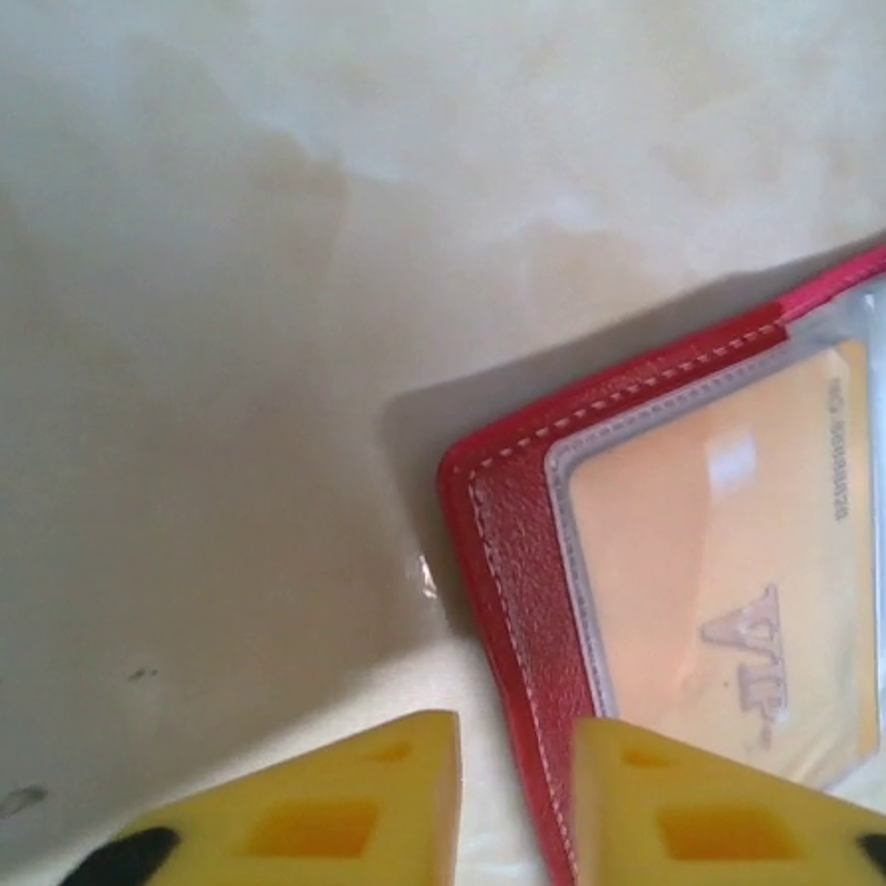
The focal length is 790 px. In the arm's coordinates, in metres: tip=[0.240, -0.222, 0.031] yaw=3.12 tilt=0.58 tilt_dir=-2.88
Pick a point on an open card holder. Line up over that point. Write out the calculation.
Open card holder: at (515, 561)
Going straight down, the gripper lands at: (446, 679)
Gap right in the picture ≈ 0.006 m
Gap up in the picture ≈ 0.020 m
Picture right, in the arm's axes = (cos(yaw), sin(yaw)) = (cos(3.12), sin(3.12)) = (-1.000, 0.022)
Picture up, in the arm's axes = (-sin(yaw), cos(yaw)) = (-0.022, -1.000)
Move = gap right · picture right + gap up · picture up = 0.006 · (-1.000, 0.022) + 0.020 · (-0.022, -1.000) = (-0.006, -0.020) m
Goal = tip + move = (0.240, -0.222) + (-0.006, -0.020) = (0.234, -0.242) m
Length of the move = √((-0.006)² + (-0.020)²) = 0.021 m
Lined up before moving (within 0.02 m)? 0.021 ≥ 0.02, so no
